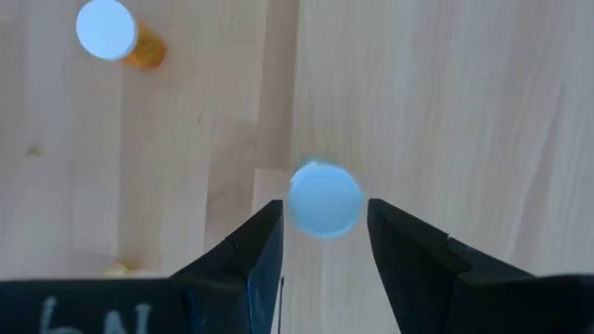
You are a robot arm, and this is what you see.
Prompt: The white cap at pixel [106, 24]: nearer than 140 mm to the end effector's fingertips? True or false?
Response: False

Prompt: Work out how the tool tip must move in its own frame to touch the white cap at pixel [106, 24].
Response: 159 mm left; 78 mm up; 163 mm forward

